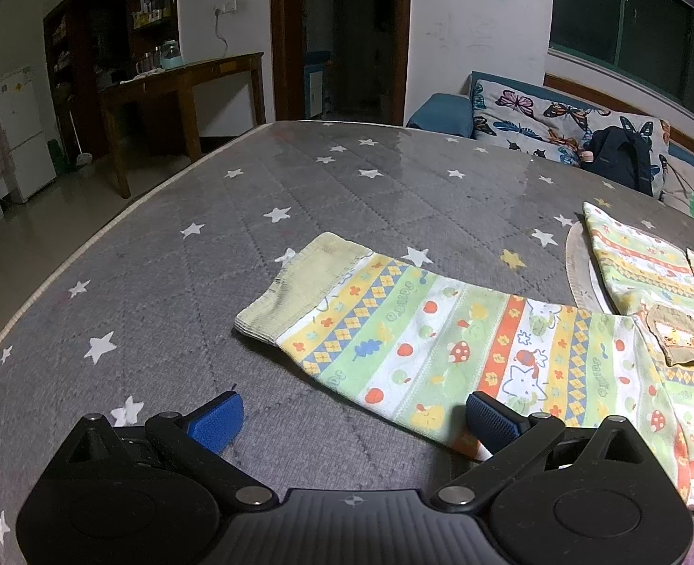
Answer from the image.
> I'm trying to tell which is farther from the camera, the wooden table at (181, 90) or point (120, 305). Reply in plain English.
The wooden table at (181, 90) sits farther back.
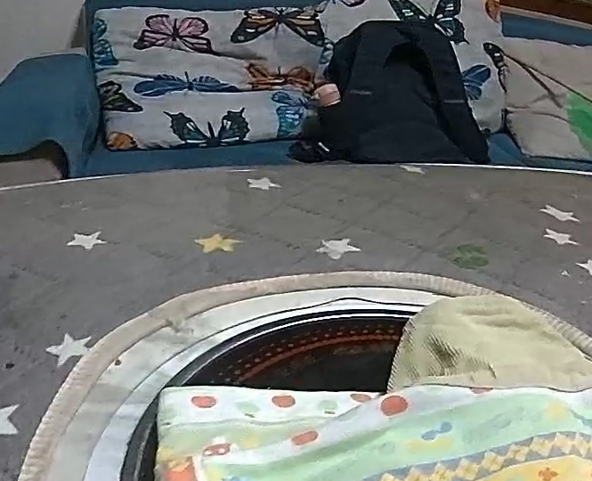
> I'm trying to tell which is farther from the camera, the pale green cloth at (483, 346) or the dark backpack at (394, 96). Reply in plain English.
The dark backpack sits farther back.
